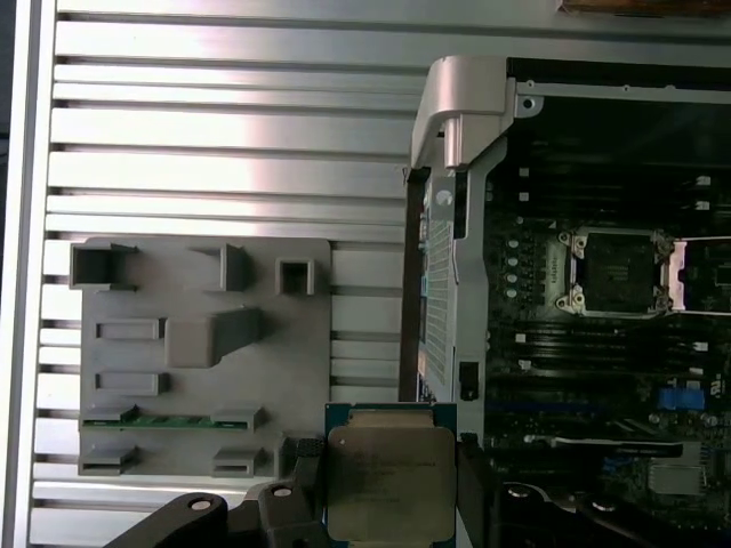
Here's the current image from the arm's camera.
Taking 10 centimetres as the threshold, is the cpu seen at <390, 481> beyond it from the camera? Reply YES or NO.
YES
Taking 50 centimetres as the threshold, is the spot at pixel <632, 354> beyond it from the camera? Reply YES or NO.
NO
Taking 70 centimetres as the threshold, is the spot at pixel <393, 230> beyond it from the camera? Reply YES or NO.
NO
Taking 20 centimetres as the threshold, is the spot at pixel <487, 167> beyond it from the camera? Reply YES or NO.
YES
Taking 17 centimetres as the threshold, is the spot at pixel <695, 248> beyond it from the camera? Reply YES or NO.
YES
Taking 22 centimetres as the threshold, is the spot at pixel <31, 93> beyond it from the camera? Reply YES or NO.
YES
